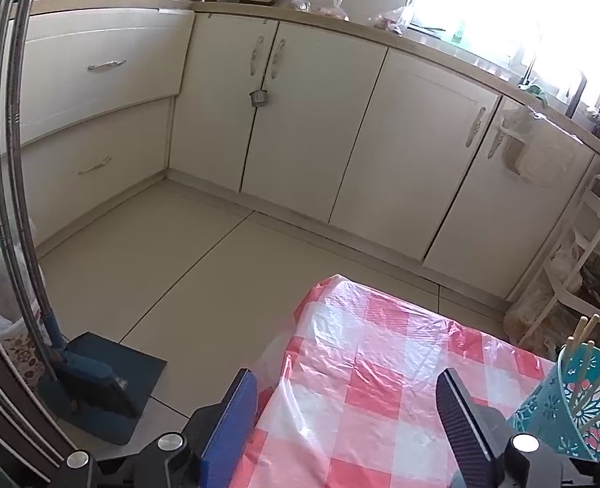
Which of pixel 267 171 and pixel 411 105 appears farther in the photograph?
pixel 267 171

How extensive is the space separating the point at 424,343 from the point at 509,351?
143mm

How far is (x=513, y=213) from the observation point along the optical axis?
0.96 meters

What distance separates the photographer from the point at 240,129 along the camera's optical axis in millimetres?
1190

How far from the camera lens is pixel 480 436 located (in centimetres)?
6.8

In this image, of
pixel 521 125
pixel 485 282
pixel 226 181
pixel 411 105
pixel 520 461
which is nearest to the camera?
pixel 520 461

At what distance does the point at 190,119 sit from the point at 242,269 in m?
0.65

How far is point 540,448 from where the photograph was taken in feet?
0.18

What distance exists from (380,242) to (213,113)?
0.79 meters

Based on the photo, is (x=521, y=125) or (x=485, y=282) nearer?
(x=521, y=125)

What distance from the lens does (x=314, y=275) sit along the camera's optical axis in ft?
3.68

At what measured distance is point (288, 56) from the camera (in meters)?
1.01

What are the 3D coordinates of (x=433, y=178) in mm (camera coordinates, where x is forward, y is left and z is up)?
(1032, -424, 220)

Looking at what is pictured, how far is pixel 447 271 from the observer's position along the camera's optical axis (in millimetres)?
1163

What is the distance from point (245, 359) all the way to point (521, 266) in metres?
0.98

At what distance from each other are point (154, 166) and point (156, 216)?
0.25m

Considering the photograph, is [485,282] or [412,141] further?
[485,282]

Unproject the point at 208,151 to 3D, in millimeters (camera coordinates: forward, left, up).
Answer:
(1287, 368, 370)

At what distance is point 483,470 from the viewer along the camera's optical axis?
60mm

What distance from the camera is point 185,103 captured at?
3.960 feet

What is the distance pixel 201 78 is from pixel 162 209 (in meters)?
0.52

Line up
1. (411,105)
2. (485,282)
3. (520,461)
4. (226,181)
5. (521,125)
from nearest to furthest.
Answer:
(520,461) → (521,125) → (411,105) → (485,282) → (226,181)

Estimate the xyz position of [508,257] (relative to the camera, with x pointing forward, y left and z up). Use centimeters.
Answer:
(103.6, -72.5, -2.8)
